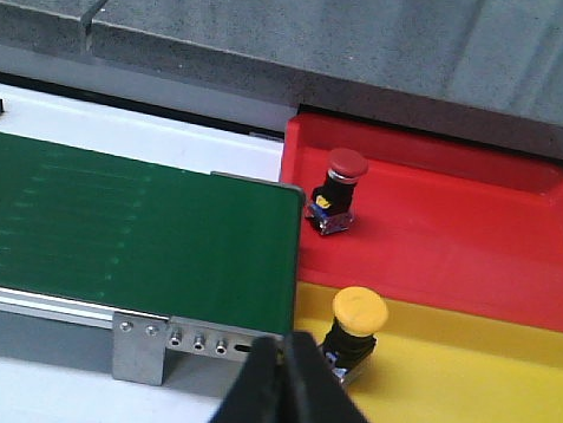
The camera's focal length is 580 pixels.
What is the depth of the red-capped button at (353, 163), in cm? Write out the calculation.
Real size ≈ 3.4 cm
Edge pixels: (329, 163), (367, 163)
Size in the image = 367 − 329 = 38 px
Depth = focal length × real size / size in the image = 580 × 3.4 / 38 = 51.9 cm
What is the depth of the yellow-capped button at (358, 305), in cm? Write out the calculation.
Real size ≈ 3.6 cm
Edge pixels: (349, 287), (372, 334)
Size in the image = √((372 − 349)² + (334 − 287)²) = 52 px
Depth = focal length × real size / size in the image = 580 × 3.6 / 52 = 40.2 cm
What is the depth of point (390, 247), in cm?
54.6
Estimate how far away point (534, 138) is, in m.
0.61
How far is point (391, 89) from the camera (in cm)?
58.8
